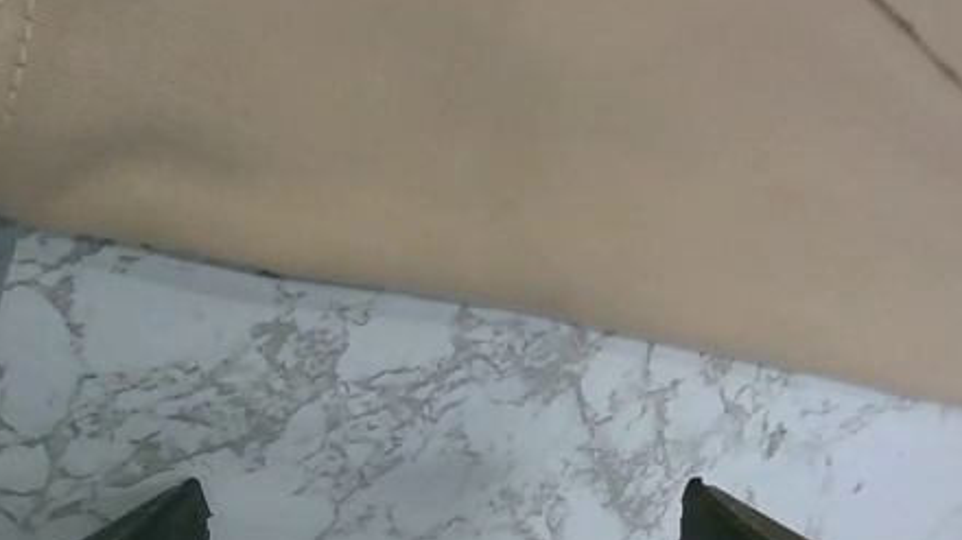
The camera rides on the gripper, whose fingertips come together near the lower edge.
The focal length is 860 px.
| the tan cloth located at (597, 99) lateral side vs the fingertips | right |
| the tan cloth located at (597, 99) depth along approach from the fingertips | 3 in |
